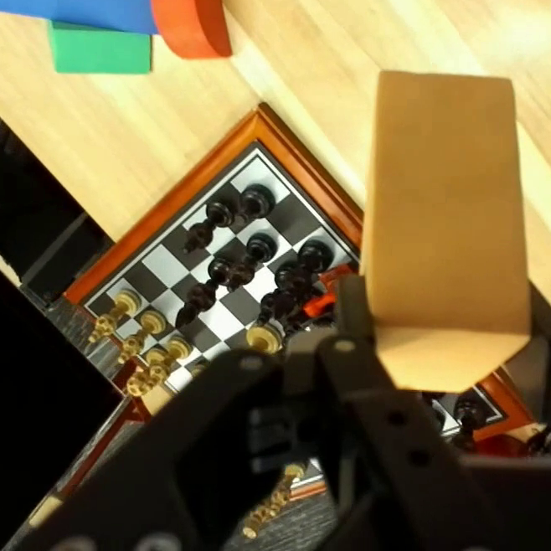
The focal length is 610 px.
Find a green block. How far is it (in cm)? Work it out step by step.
Location: (92, 49)
Edge pixels: (98, 73), (100, 28)
Size in pixels = sqrt((100 - 98)^2 + (73 - 28)^2) = 45 px
Physical size ≈ 3.5 cm
Depth = focal length * physical size / size in pixels = 610 * 3.5 / 45 = 47.4 cm
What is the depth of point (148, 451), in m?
0.093
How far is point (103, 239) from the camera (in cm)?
196.8
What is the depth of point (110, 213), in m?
0.639
